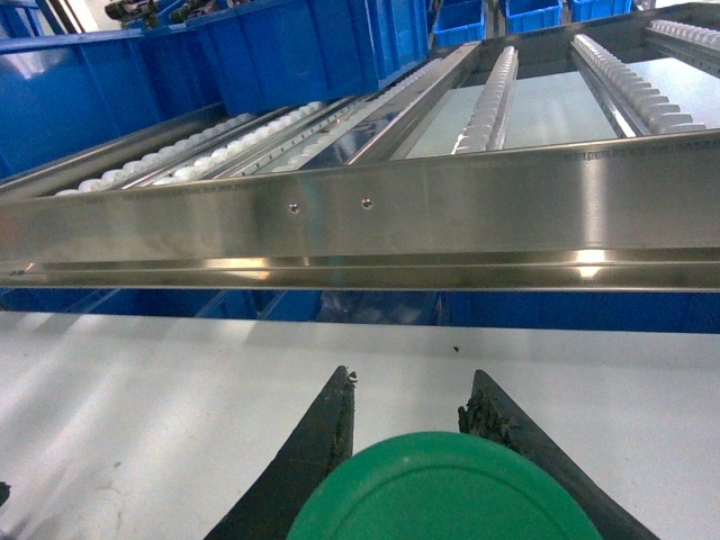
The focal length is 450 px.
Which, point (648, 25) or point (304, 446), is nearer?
point (304, 446)

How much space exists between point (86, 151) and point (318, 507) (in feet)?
2.501

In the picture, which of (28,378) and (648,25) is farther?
(648,25)

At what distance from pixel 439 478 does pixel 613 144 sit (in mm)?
224

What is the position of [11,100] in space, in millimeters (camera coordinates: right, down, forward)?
(-480, -239, 601)

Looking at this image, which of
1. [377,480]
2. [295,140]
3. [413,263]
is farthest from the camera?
[295,140]

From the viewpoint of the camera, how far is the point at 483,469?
0.212 feet

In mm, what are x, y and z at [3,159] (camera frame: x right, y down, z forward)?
(-482, -157, 590)

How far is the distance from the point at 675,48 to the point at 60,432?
3.417 ft

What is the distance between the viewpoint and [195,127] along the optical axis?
32.21 inches

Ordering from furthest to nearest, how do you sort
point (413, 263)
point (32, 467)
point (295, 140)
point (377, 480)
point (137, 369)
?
point (295, 140), point (137, 369), point (32, 467), point (413, 263), point (377, 480)

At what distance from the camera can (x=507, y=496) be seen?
0.208 ft

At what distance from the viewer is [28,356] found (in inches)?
20.84

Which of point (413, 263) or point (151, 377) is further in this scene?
point (151, 377)

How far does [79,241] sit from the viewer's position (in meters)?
0.422

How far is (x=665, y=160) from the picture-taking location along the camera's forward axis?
235mm

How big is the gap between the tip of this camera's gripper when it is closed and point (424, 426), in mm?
253

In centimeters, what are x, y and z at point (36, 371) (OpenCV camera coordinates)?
(-37.4, 10.7, 50.2)

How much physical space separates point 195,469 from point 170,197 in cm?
21.8

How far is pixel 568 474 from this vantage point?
0.068 metres

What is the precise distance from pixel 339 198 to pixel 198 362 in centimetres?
24.8

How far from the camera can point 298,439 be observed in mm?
75

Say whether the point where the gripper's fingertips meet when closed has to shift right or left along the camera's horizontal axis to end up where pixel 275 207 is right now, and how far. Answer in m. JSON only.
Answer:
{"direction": "left", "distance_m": 0.077}

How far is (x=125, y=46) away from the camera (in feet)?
2.495

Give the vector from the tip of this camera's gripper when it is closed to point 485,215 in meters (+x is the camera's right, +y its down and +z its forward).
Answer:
(0.066, -0.063, 0.183)

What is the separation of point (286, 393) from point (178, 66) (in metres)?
0.736

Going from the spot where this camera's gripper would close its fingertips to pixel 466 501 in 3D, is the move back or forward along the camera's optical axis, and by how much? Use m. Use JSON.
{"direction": "back", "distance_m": 0.039}
